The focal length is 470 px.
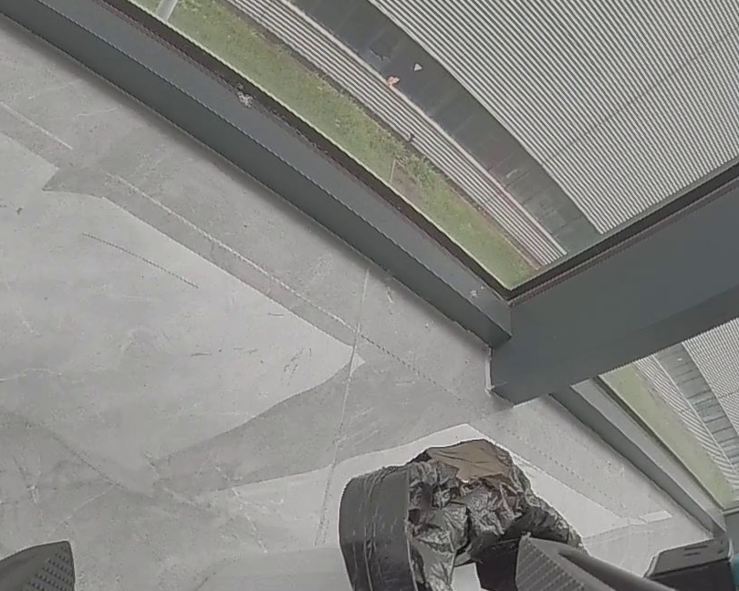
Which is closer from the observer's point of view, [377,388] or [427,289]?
[377,388]

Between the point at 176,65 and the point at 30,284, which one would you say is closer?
the point at 30,284

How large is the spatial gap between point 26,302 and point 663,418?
1.213 meters

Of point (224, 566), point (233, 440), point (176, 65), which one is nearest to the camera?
point (224, 566)

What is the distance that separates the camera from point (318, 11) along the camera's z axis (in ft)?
1.571

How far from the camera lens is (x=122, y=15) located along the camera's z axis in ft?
1.541

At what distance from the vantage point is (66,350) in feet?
1.062

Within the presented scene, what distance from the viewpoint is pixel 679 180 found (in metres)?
0.580

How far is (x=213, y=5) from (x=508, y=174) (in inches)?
16.64

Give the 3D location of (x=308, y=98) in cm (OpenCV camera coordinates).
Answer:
(-7.1, -24.7, 56.7)

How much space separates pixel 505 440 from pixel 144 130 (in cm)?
65.4

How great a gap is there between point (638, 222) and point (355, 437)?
0.497 m

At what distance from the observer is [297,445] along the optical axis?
440mm

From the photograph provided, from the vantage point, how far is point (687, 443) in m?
1.099

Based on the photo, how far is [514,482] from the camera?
0.212m

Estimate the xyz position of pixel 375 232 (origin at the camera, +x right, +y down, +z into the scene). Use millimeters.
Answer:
(8, -82, 616)

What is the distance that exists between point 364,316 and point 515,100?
318 millimetres

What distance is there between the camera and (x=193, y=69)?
0.508 meters

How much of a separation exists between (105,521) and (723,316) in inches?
27.50

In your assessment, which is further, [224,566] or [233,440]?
[233,440]

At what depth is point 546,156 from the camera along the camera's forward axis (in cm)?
58.9

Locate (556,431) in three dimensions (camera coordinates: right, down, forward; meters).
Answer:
(0.341, 0.240, 0.818)

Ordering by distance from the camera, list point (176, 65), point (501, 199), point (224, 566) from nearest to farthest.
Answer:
point (224, 566)
point (176, 65)
point (501, 199)
